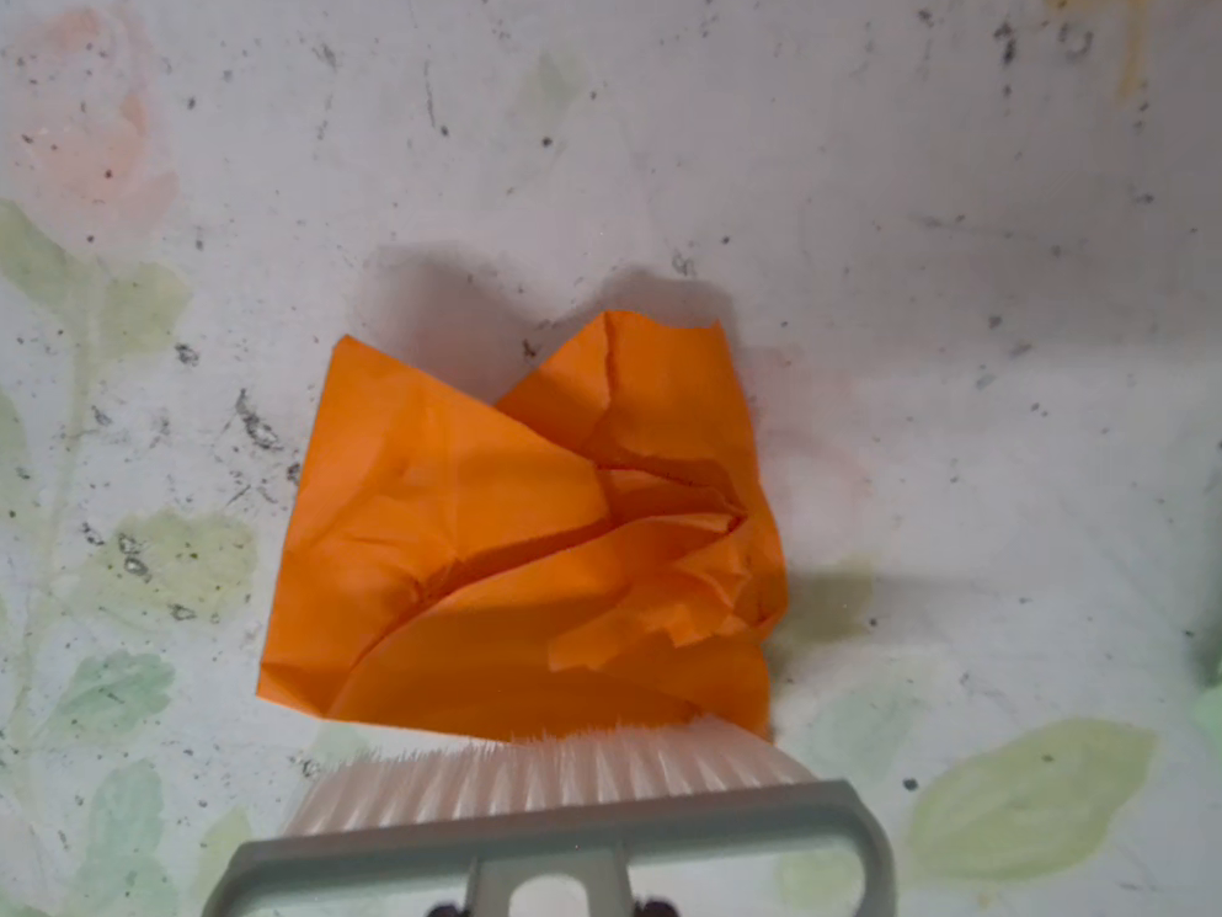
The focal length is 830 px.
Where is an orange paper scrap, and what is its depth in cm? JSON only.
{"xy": [531, 556], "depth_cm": 15.7}
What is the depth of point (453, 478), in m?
0.16
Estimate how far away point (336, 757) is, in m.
0.21
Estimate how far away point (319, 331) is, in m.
0.18
